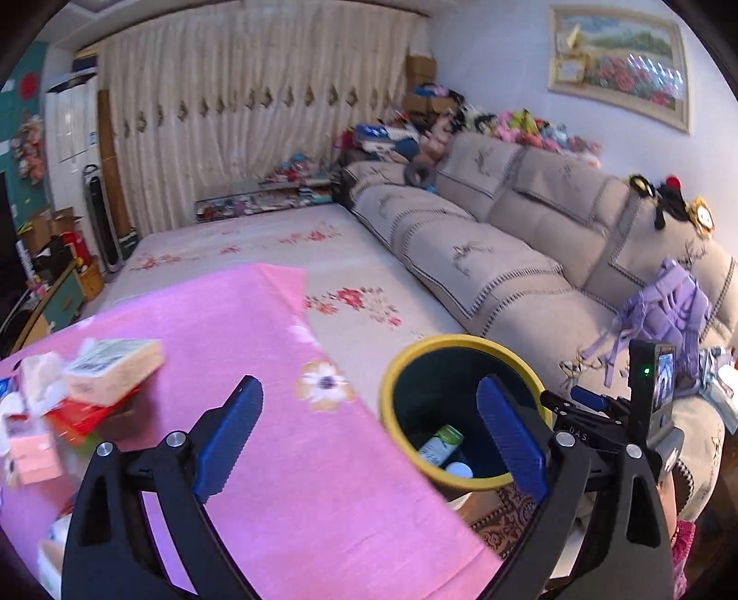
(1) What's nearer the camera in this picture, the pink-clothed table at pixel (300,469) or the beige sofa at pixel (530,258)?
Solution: The pink-clothed table.
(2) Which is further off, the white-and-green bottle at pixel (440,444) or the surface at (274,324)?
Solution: The white-and-green bottle at pixel (440,444).
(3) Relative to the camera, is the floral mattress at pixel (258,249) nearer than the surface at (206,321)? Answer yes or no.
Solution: No.
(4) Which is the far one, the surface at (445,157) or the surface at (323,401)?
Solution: The surface at (445,157).
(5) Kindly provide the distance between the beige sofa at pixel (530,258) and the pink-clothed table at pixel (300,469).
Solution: About 1246 millimetres.
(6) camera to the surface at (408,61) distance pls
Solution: About 2015 millimetres.
